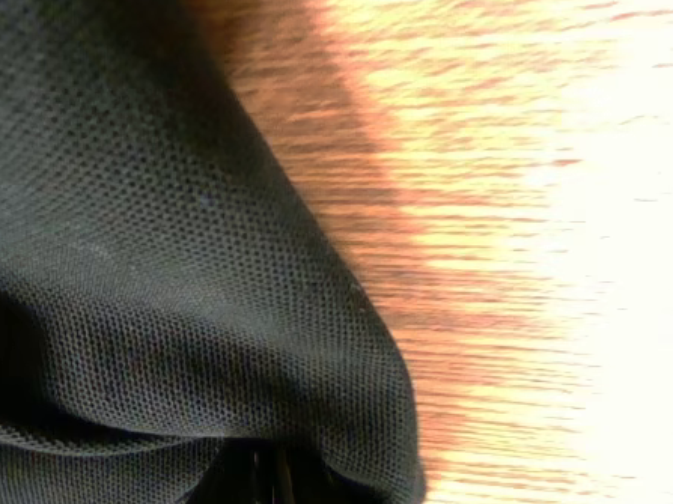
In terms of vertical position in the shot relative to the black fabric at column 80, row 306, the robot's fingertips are further down.
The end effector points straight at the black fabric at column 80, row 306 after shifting 1.2 inches to the left and 1.2 inches up.
